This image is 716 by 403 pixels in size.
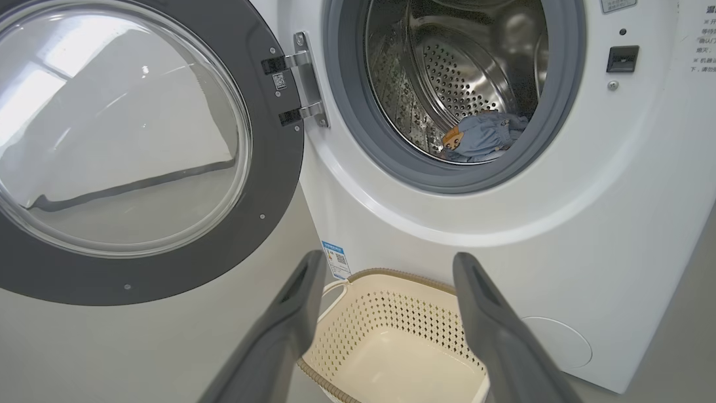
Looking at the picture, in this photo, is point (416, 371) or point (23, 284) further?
point (416, 371)

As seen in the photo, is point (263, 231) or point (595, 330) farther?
point (263, 231)

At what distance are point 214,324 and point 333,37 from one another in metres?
0.62

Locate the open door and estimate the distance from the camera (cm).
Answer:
(111, 135), 37.5 cm

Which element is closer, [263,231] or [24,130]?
[24,130]

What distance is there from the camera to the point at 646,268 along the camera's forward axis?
12.16 inches

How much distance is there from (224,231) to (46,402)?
21.19 inches

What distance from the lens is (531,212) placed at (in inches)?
15.00

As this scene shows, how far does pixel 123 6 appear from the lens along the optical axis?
0.34 metres

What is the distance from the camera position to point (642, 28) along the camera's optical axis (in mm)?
239

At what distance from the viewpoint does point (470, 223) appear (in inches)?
17.69

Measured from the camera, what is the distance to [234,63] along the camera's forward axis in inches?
16.66

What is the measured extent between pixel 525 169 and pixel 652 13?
180mm

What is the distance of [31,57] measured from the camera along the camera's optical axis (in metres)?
0.31

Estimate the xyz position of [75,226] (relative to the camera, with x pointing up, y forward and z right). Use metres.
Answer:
(-0.029, 0.384, -0.330)

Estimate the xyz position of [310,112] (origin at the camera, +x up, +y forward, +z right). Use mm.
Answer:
(141, 514, -74)

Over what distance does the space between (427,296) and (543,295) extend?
18.1 centimetres

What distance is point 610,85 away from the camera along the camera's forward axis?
0.890 ft
